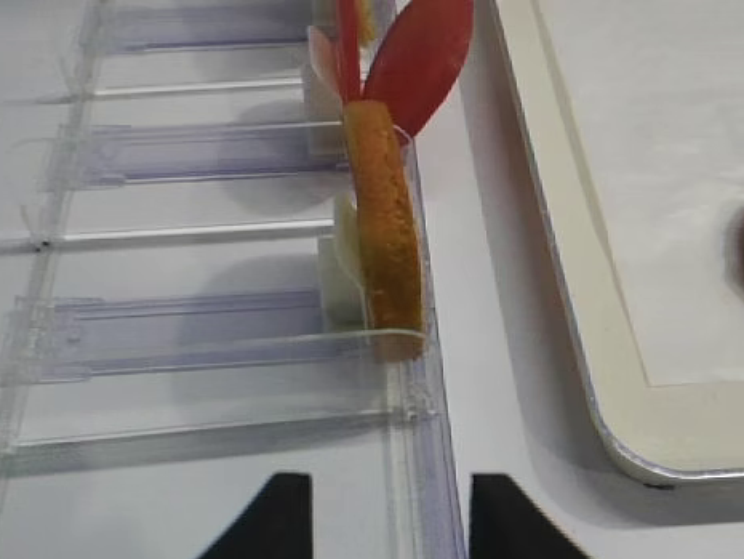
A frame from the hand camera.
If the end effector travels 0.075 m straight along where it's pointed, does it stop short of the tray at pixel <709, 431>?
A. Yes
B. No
A
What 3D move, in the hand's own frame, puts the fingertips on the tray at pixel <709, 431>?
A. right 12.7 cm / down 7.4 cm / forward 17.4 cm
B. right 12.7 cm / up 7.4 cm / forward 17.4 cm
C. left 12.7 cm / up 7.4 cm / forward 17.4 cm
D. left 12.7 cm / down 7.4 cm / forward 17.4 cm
A
